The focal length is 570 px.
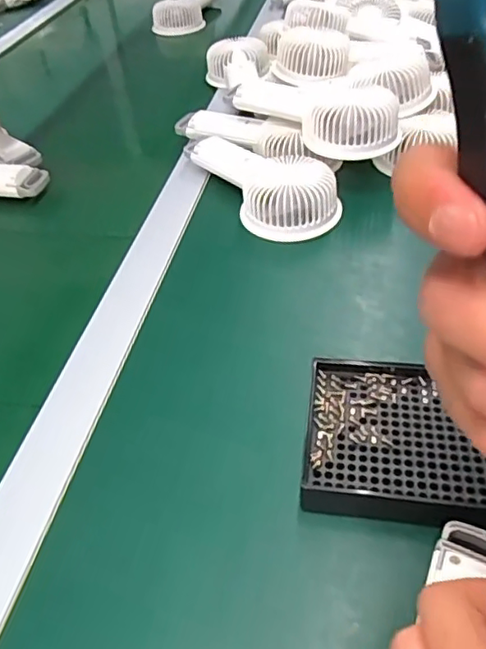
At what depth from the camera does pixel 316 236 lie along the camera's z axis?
484 mm

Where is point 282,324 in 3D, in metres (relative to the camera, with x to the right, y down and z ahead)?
(0.030, -0.001, 0.438)

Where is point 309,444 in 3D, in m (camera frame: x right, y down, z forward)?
(0.038, 0.067, 0.336)

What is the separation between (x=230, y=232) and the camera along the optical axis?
0.51 m

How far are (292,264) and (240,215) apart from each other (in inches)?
2.88

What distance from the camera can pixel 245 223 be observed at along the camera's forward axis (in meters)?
0.50

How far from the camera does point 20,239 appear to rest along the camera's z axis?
0.54 metres

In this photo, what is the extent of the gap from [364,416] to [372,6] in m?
0.58

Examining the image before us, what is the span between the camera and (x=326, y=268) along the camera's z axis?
468 mm

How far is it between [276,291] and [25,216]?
10.68 inches

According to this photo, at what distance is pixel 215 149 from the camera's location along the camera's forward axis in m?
0.55

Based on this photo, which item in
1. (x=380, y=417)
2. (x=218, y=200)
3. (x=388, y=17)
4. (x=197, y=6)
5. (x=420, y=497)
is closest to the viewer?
(x=420, y=497)

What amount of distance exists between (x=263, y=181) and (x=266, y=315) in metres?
0.13

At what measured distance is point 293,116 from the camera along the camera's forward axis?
0.53 metres

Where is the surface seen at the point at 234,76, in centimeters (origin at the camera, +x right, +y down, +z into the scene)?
(-1.0, -30.7, 68.1)

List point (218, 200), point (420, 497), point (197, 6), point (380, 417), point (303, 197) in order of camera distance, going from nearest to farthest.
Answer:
point (420, 497)
point (380, 417)
point (303, 197)
point (218, 200)
point (197, 6)

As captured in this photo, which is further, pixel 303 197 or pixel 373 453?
pixel 303 197

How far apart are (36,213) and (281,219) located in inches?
9.86

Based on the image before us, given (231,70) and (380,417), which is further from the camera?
(231,70)

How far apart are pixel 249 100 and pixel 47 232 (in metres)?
0.23

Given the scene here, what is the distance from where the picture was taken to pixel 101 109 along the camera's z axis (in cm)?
114.2

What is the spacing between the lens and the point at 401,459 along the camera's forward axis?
32.4 centimetres
